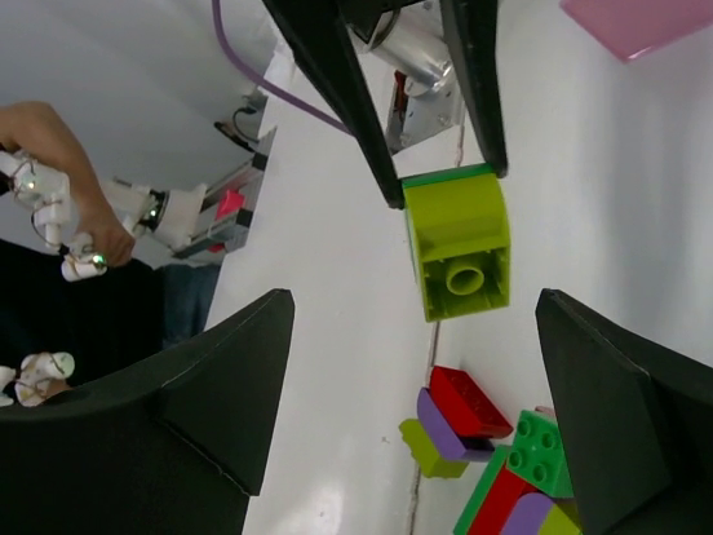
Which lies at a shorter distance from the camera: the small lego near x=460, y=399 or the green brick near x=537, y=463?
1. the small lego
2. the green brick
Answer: 2
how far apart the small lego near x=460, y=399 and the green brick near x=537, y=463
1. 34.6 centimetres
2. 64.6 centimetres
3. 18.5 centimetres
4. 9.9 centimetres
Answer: 4
